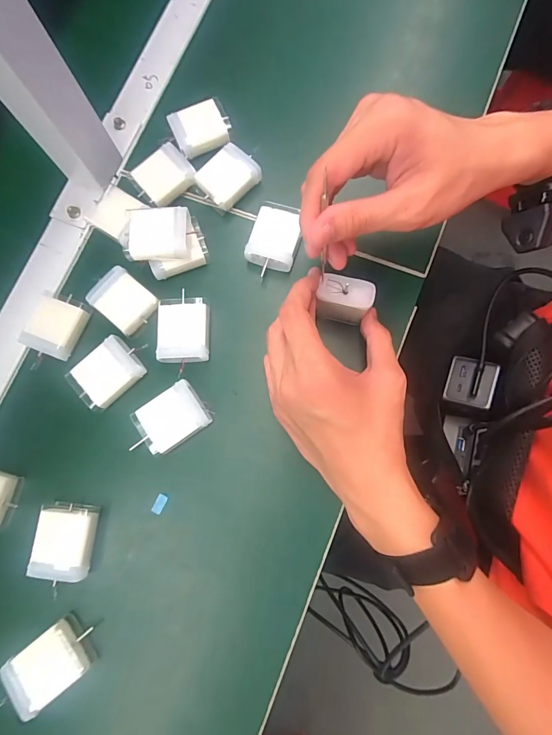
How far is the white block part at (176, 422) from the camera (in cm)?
29.5
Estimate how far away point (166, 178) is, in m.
0.328
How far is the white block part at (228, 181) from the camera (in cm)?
33.5
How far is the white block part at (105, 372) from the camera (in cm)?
30.6
